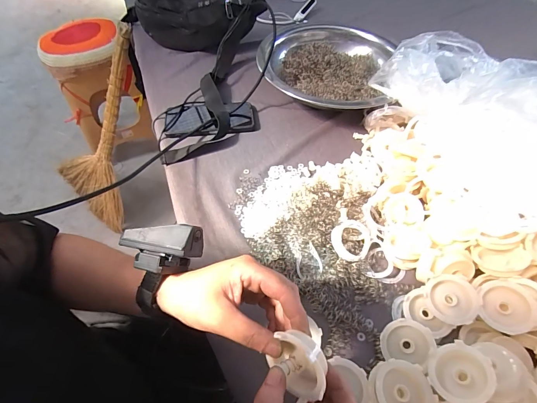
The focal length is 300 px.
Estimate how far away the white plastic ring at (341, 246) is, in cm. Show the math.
Opposite edges: (351, 219), (351, 261)
Actual span ≈ 5.6 cm
Span in the image = 261 - 219 = 42 px
Distance from the camera = focal length * actual span / span in the image = 300 * 5.6 / 42 = 40.0 cm
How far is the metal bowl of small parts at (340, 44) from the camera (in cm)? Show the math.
Opposite edges: (257, 48), (389, 59)
Actual span ≈ 27.2 cm
Span in the image = sqrt((389 - 257)^2 + (59 - 48)^2) = 132 px
Distance from the camera = focal length * actual span / span in the image = 300 * 27.2 / 132 = 61.8 cm
